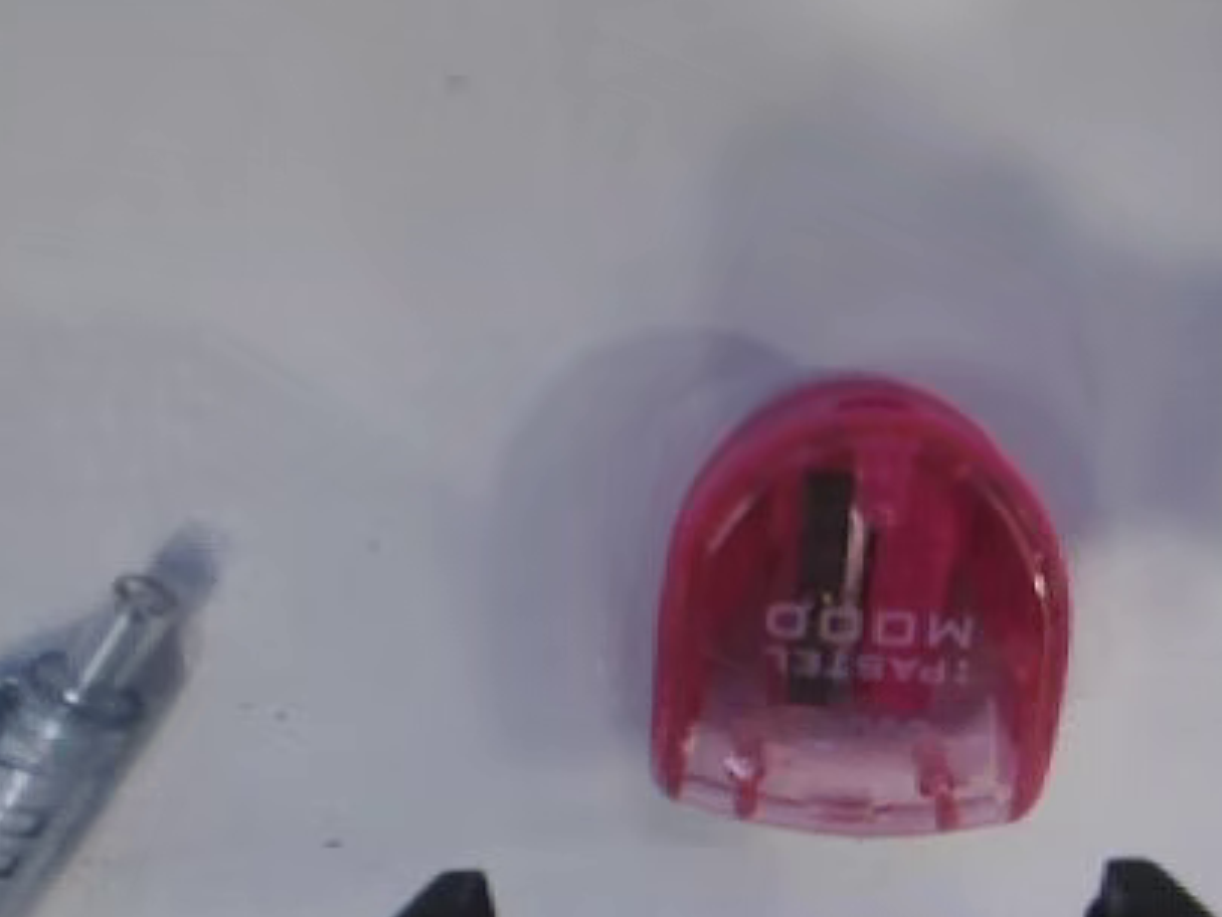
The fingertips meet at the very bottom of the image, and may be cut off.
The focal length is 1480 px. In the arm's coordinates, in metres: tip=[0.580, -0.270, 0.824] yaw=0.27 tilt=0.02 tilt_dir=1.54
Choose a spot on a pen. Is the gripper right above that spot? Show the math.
Pen: pixel (16, 761)
Going straight down, the gripper lands at: (777, 827)
Offset right in the picture ≈ -0.068 m
Offset up in the picture ≈ 0.004 m
Picture right, in the arm's axes = (cos(yaw), sin(yaw)) = (cos(0.27), sin(0.27)) = (0.964, 0.267)
Picture up, in the arm's axes = (-sin(yaw), cos(yaw)) = (-0.267, 0.964)
Move = offset right · picture right + offset up · picture up = -0.068 · (0.964, 0.267) + 0.004 · (-0.267, 0.964) = (-0.067, -0.014) m
New position = tip + move = (0.580, -0.270) + (-0.067, -0.014) = (0.513, -0.284) m
Length of the move = √((-0.067)² + (-0.014)²) = 0.068 m
Lined up (within 0.02 m)? 0.068 ≥ 0.02, so no
